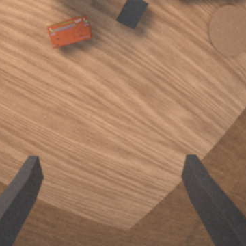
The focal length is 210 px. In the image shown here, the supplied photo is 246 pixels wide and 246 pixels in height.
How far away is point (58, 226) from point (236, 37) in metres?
1.73

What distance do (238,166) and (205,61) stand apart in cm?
126.5

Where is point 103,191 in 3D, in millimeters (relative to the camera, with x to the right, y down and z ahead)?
(-46, 166, 488)

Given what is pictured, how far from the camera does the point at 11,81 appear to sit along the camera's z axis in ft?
1.13

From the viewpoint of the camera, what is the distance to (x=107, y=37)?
32.4 cm

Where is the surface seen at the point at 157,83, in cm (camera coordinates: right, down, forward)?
(6.2, -7.0, 36.8)

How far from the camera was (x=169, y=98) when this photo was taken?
0.38 meters

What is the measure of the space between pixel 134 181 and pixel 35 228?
151.8 cm

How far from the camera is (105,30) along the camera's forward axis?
1.044 feet

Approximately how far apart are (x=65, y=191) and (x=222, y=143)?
1.07m

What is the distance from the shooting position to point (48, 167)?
44.3 cm

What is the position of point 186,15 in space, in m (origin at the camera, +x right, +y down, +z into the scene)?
(0.108, -0.180, 0.312)

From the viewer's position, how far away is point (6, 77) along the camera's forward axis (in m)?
0.34

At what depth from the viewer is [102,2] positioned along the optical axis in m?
0.30

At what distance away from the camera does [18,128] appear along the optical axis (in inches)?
15.47

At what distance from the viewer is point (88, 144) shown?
420 millimetres
